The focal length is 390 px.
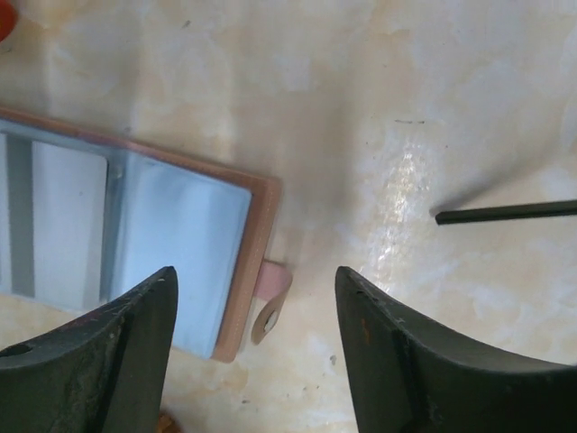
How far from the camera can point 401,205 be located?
0.184 meters

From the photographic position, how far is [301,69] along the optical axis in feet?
0.550

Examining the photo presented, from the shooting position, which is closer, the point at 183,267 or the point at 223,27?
the point at 223,27

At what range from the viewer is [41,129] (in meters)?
0.174

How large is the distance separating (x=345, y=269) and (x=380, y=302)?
3.6cm

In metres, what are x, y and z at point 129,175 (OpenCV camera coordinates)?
(-0.074, -0.019, 0.178)

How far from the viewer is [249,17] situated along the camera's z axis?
16.2 cm

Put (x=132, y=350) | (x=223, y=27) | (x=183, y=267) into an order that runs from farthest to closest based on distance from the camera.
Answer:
(x=183, y=267) > (x=223, y=27) > (x=132, y=350)

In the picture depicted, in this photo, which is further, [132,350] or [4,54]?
[4,54]

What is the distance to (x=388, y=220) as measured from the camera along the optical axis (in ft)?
0.611

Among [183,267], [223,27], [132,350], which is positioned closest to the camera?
[132,350]

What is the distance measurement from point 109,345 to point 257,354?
0.147 metres

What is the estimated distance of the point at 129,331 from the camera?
0.089m

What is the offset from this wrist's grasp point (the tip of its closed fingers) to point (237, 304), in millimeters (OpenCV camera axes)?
(-13, 23, 46)

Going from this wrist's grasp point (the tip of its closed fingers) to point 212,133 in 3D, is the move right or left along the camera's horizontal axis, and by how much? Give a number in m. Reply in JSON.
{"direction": "left", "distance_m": 0.023}

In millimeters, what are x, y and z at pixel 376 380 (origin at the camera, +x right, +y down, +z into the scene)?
(22, 41, 97)

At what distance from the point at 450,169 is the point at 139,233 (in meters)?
0.147

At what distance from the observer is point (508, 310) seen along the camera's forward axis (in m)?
0.197

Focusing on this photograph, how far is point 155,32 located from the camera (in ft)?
0.545

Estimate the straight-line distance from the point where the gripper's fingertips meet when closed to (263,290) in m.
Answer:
0.056

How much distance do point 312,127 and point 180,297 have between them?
104mm

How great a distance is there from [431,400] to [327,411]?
0.178 m

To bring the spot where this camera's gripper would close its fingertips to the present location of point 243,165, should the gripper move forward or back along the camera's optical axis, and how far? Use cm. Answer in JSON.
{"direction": "forward", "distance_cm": 3.4}

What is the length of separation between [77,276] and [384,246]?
0.155 m

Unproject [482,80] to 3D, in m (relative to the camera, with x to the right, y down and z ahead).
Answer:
(0.080, -0.056, 0.165)

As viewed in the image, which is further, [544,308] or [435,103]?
[544,308]

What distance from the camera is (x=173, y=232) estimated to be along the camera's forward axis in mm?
182
